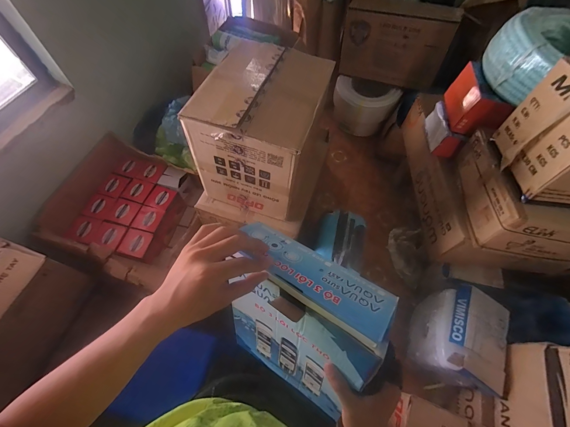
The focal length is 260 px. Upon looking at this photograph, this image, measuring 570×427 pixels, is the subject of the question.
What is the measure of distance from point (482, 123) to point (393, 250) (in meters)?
0.795

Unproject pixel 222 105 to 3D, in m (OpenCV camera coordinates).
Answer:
(-0.164, -0.285, 0.685)

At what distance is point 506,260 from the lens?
3.556 ft

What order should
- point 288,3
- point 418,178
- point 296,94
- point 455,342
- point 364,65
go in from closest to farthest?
point 296,94, point 455,342, point 418,178, point 364,65, point 288,3

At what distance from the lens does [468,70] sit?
1115 mm

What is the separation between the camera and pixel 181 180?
136.4 cm

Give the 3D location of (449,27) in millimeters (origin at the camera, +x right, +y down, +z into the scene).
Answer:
(977, -1104, 1546)

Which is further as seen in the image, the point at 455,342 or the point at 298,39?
the point at 298,39

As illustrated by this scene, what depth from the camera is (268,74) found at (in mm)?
769

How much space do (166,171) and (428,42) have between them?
1765 mm

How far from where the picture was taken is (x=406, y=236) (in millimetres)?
1546

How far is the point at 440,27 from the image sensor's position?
1.563 m

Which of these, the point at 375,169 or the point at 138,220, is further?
the point at 375,169

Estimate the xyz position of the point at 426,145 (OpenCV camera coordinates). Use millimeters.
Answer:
(715, -343, 1321)

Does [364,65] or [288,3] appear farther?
[288,3]

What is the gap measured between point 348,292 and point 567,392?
108.5cm

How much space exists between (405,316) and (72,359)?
1608mm

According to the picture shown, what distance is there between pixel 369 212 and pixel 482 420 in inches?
43.62

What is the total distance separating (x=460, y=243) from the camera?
3.364 feet

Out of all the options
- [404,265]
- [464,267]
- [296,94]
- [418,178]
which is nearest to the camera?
[296,94]

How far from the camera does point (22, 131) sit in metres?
0.987

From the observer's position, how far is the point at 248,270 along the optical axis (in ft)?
0.948

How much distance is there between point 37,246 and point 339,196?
1620 millimetres
